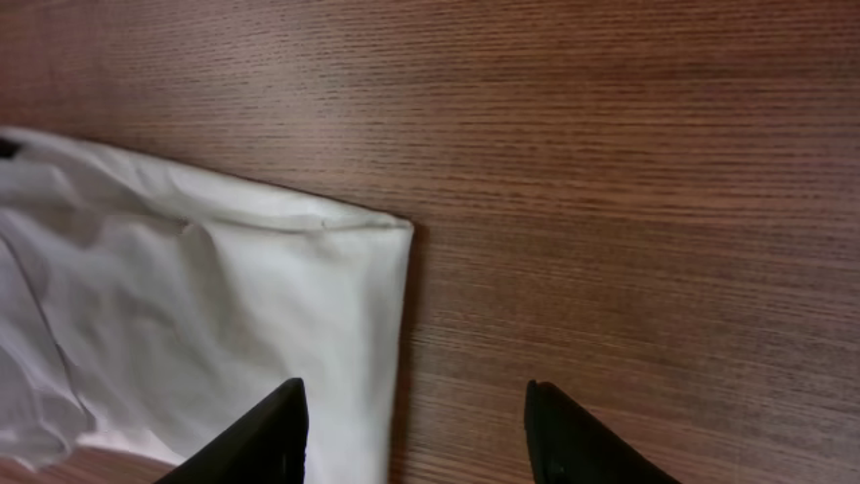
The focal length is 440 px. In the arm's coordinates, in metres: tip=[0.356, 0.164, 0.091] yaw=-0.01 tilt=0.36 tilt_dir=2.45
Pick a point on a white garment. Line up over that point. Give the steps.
White garment: pixel (202, 284)
Going straight down, the gripper lands at: (492, 275)
Error right in the picture ≈ -0.154 m
Error up in the picture ≈ -0.018 m
Picture right, in the arm's axes = (cos(yaw), sin(yaw)) = (cos(-0.01), sin(-0.01)) = (1.000, -0.010)
Picture up, in the arm's axes = (-sin(yaw), cos(yaw)) = (0.010, 1.000)
Move = error right × picture right + error up × picture up = -0.154 × (1.000, -0.010) + (-0.018) × (0.010, 1.000) = (-0.154, -0.016) m
Goal = tip + move = (0.356, 0.164) + (-0.154, -0.016) = (0.202, 0.148) m
Length of the move = √((-0.154)² + (-0.016)²) = 0.155 m
Lined up before moving (within 0.02 m)? 0.155 ≥ 0.02, so no
